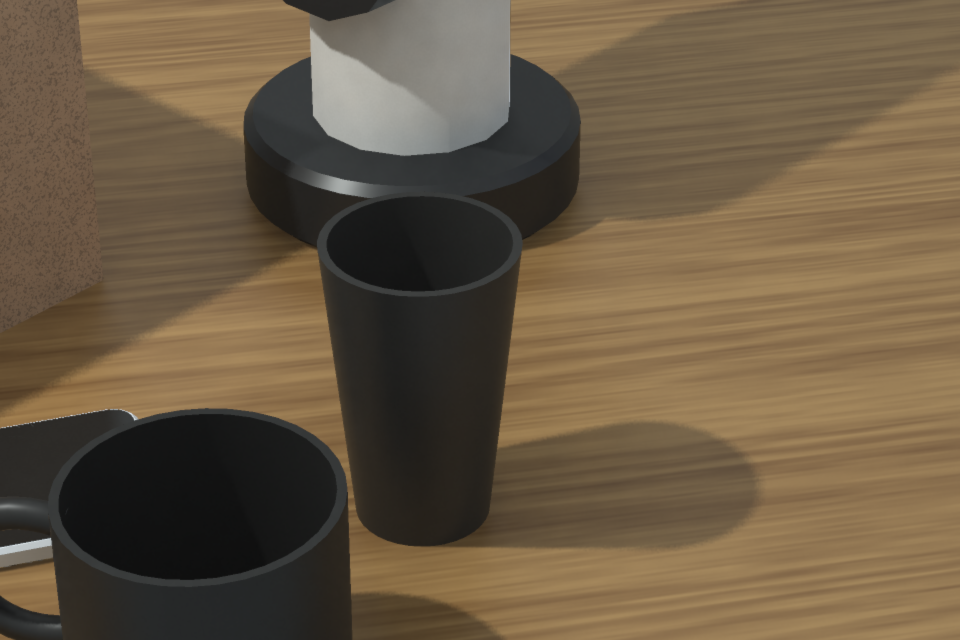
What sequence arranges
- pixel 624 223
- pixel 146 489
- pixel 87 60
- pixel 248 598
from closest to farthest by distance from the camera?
pixel 248 598, pixel 146 489, pixel 624 223, pixel 87 60

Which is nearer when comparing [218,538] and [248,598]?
[248,598]

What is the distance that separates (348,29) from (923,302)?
247 millimetres

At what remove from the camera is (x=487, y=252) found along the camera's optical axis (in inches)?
30.78

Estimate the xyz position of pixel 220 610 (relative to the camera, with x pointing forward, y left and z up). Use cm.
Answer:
(66.4, 7.2, -8.1)

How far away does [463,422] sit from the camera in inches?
30.20

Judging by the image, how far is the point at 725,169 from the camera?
1.015m

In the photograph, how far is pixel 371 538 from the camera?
79.9 cm

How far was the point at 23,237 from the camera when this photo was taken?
89.6 centimetres

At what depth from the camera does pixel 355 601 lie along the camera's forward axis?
77.1 centimetres

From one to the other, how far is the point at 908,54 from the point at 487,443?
1.358 ft

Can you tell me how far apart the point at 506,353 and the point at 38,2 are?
227 millimetres

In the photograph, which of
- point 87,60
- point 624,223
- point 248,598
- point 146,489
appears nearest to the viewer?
point 248,598

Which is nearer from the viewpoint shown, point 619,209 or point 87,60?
point 619,209

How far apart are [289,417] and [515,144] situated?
0.550 ft

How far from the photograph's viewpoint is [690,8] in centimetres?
115.0

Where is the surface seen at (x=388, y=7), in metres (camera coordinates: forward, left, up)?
(0.918, 0.035, 0.120)

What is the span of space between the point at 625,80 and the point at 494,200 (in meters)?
0.169

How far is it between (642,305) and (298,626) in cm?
28.3

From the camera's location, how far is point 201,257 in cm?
95.2

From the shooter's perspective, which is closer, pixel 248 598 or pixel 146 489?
pixel 248 598

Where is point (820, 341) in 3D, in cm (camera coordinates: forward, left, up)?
(90.2, -12.8, -0.8)

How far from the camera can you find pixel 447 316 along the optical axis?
2.420 feet
